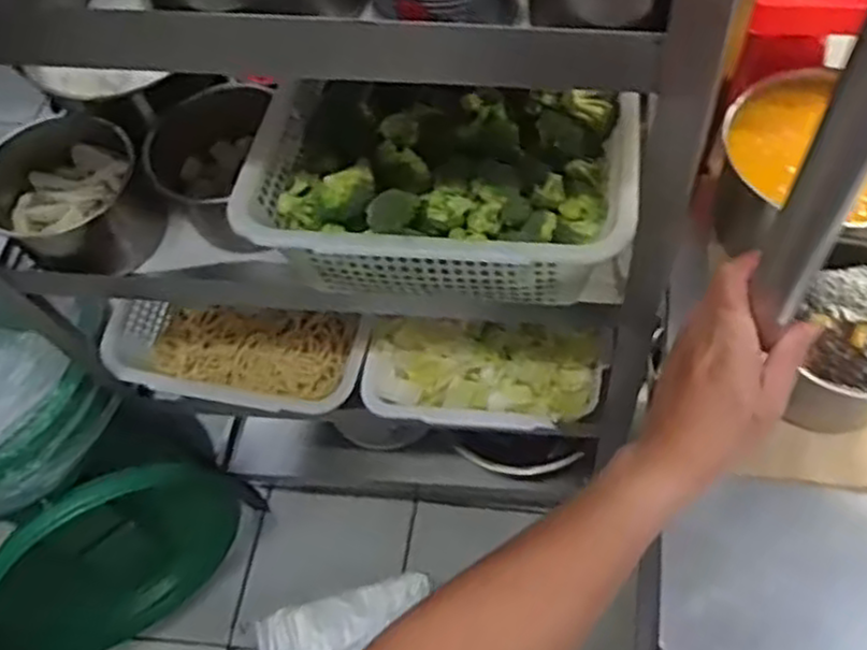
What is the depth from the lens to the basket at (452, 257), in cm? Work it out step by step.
Edges: (234, 185), (638, 203)
Actual size across the line of sight ≈ 39.1 cm
Size in the image = √((638 - 234)² + (203 - 185)²) = 404 px
Focal length ≈ 780 px
Distance from the camera = focal length × actual size / size in the image = 780 × 39.1 / 404 = 75.5 cm
